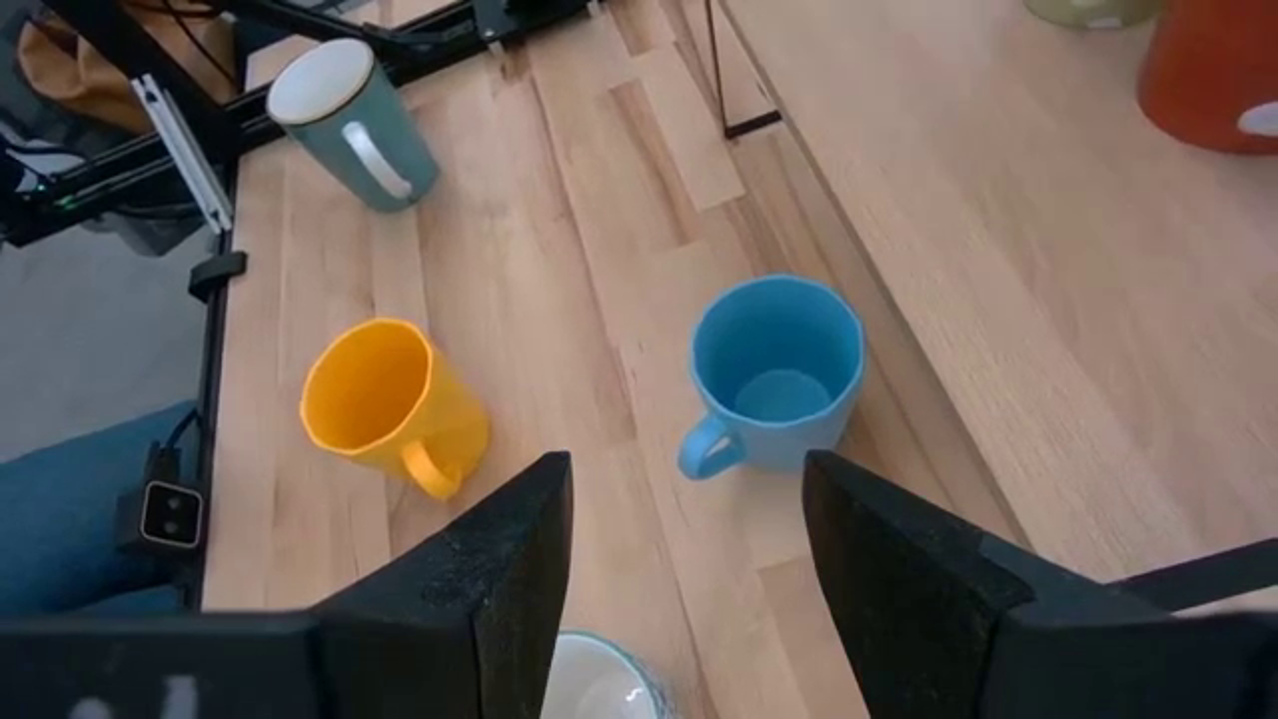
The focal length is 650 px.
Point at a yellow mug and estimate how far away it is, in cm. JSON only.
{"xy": [424, 410], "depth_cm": 37.6}
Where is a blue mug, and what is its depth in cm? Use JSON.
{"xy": [779, 338], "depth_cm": 38.6}
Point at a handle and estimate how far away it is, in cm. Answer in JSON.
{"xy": [370, 156], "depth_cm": 51.7}
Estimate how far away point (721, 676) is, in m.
0.357
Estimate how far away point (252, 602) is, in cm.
45.0
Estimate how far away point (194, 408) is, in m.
0.542
